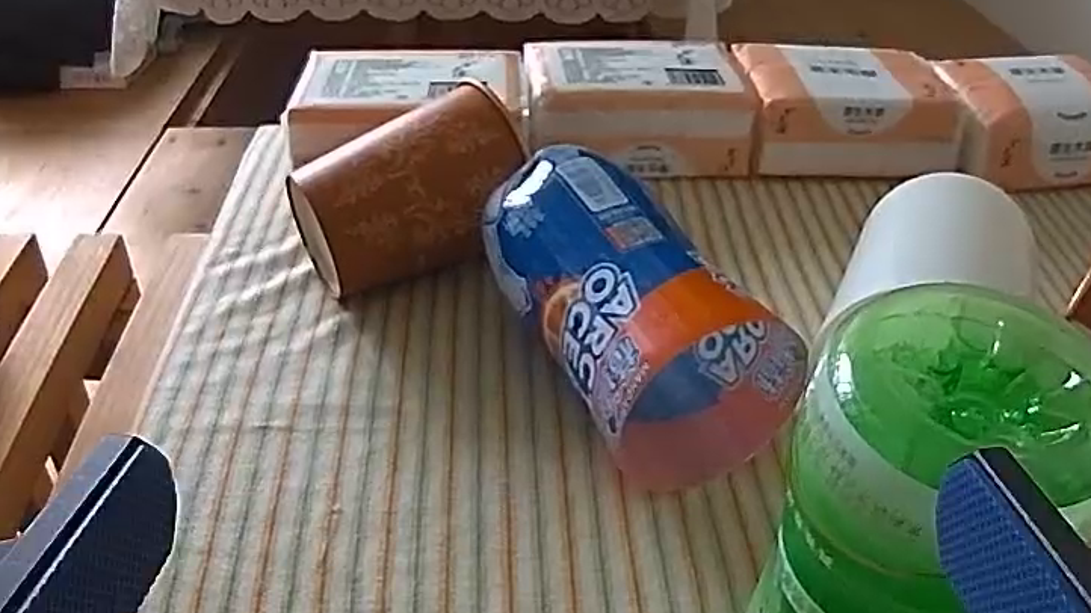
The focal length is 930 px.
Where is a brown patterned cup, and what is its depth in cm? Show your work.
Pixel: (389, 207)
Endpoints: (309, 249), (522, 142)
Size in the image = sqrt((522 - 309)**2 + (249 - 142)**2) = 238 px
True size ~ 9.2 cm
Depth = focal length * true size / size in the image = 930 * 9.2 / 238 = 35.9 cm
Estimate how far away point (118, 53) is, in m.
1.07
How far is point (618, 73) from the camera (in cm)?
46.0
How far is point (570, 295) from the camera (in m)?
0.29
